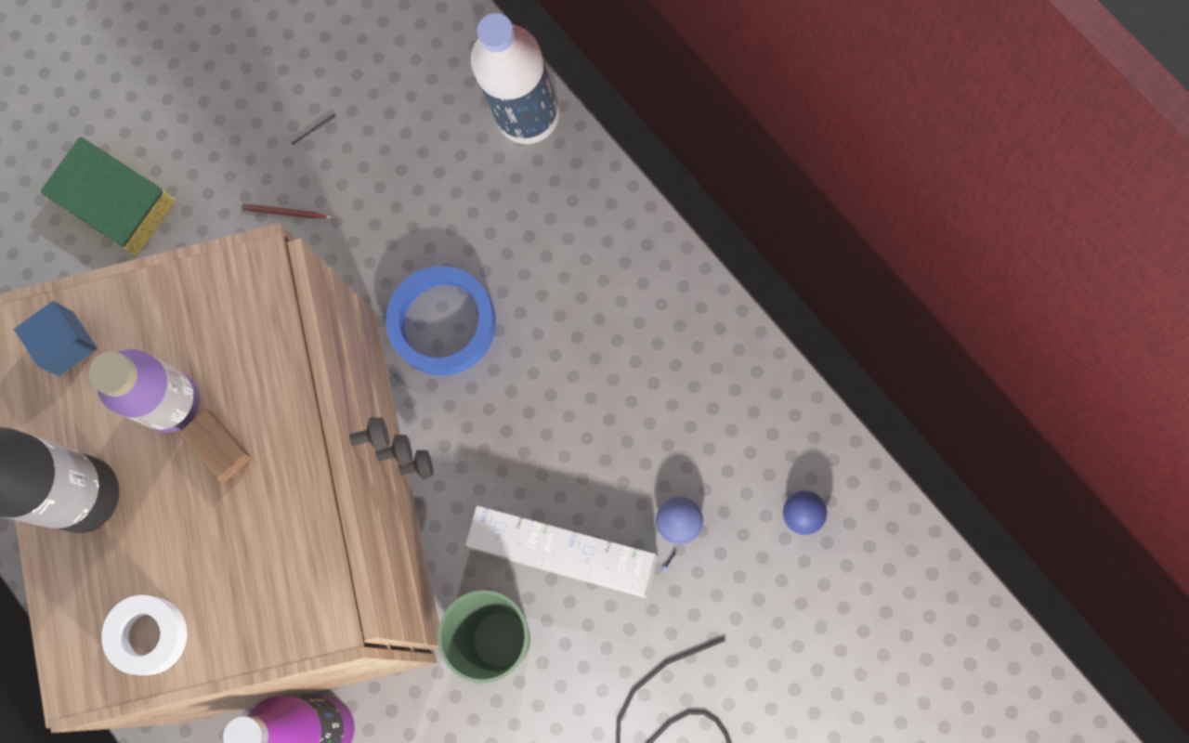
The photo places the spot at (431,647) at a depth of 1.4 m.
The direct distance between the ball at (804,513) and the spot at (1080,600) works out to 0.7 m.
Along the camera's viewing axis, the ball at (804,513) is 1.4 m out.
The spot at (11,266) appears at a camera distance of 1.6 m.
The photo places the spot at (1080,600) at a depth of 1.9 m.
Seen from the camera, the spot at (487,210) lies at a depth of 1.5 m.
The z-distance from the camera to the spot at (948,490) is 2.0 m.
